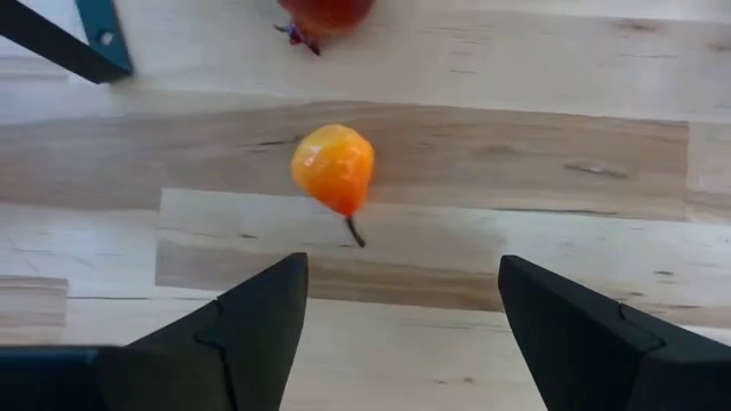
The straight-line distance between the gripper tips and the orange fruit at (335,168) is 5.0 cm.
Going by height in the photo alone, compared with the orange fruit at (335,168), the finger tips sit lower.
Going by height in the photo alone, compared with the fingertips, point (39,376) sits lower.
